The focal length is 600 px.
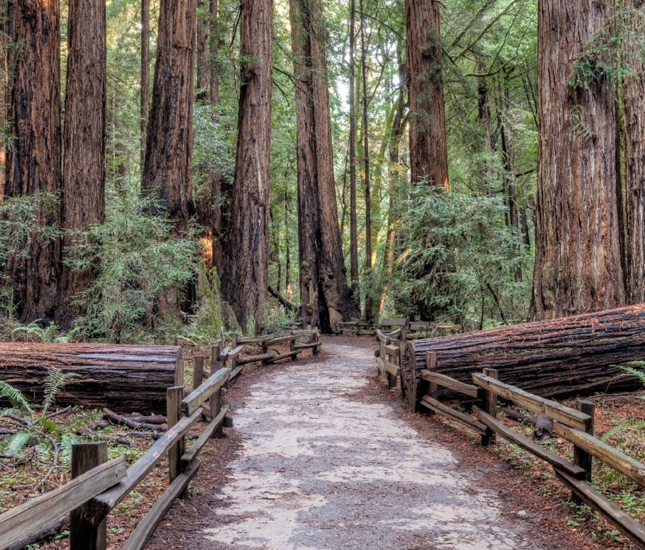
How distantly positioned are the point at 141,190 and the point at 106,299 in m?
2.74

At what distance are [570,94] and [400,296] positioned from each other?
993cm

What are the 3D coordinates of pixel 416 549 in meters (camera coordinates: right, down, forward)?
(0.68, 1.98, 4.31)

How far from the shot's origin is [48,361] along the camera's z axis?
24.8 ft

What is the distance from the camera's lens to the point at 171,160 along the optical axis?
13.4 metres

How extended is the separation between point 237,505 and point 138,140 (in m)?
16.9

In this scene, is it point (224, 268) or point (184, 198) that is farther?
point (224, 268)

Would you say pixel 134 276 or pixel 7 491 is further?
pixel 134 276

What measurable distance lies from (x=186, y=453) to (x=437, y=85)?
1380cm

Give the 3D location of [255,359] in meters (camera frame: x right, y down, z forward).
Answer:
(-1.54, 1.95, 13.77)

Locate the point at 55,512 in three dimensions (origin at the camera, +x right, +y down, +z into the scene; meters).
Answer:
(-1.26, 1.12, 2.84)

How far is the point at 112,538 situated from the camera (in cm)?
426

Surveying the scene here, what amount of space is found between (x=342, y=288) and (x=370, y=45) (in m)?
14.8

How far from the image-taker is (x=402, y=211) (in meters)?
16.9

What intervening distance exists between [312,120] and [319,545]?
19310 millimetres

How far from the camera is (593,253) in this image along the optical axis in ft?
30.9

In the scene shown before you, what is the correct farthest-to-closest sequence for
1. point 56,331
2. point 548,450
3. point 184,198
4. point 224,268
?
1. point 224,268
2. point 184,198
3. point 56,331
4. point 548,450

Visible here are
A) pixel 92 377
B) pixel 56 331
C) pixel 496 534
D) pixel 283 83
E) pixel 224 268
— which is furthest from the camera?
pixel 283 83

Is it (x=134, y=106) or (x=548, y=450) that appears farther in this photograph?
(x=134, y=106)

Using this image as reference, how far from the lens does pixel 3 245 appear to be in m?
10.3

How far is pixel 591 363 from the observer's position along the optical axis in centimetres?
816

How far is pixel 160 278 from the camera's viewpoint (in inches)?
439

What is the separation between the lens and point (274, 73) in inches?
942
